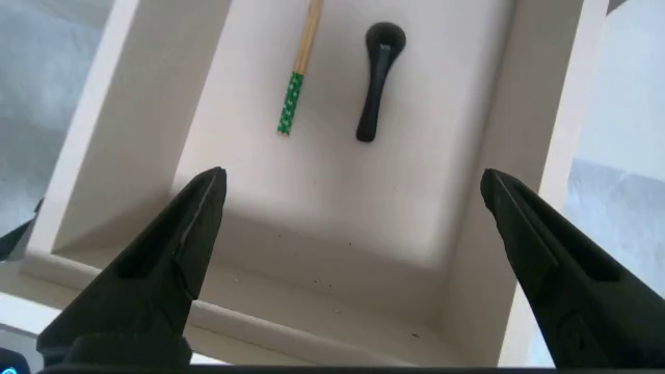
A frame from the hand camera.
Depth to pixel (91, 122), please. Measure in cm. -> 28.2
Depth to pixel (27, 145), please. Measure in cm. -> 78.2
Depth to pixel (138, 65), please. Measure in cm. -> 31.1
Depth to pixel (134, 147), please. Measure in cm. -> 33.4
